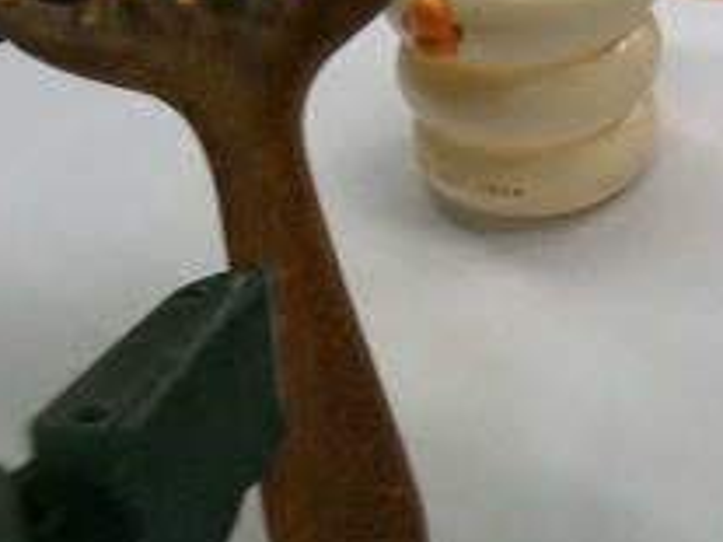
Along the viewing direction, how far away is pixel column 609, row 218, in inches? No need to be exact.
That's 11 inches.
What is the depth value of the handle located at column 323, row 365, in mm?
Approximately 151 millimetres.
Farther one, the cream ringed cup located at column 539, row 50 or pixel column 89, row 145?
I think pixel column 89, row 145.
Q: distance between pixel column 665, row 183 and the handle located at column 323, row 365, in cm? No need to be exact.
It's about 20 centimetres.
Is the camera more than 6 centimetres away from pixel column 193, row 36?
yep
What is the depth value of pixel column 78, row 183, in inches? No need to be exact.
Somewhere near 15 inches.
